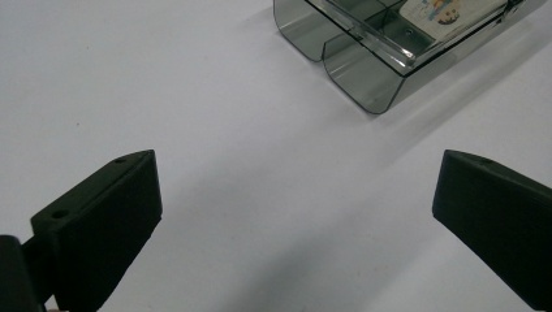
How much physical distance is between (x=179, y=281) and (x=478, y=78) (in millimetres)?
243

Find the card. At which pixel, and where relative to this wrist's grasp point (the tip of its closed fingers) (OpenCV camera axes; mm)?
(448,14), offset (114, -104, 90)

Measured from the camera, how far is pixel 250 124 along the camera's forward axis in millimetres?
191

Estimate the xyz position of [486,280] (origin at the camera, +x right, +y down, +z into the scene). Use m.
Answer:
(0.108, 0.064, 0.144)

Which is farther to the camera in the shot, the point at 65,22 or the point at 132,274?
the point at 65,22

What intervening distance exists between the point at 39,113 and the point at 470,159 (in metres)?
0.253

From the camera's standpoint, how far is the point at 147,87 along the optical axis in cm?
20.7

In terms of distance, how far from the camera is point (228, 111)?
19.6 centimetres

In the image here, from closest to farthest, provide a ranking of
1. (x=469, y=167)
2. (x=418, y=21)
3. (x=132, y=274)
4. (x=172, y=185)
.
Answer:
(x=469, y=167), (x=132, y=274), (x=172, y=185), (x=418, y=21)

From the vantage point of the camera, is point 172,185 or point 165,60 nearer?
point 172,185

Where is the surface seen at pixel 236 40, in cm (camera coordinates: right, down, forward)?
(-3.2, -9.3, 22.8)

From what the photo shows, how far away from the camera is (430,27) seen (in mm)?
205

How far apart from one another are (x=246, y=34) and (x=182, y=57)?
0.181ft

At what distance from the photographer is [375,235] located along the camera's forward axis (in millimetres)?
156

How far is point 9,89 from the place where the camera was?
0.208m

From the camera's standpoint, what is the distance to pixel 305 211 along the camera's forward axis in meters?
0.161

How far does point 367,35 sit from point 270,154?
0.089 meters

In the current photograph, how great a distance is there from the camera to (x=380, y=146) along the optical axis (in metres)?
0.182
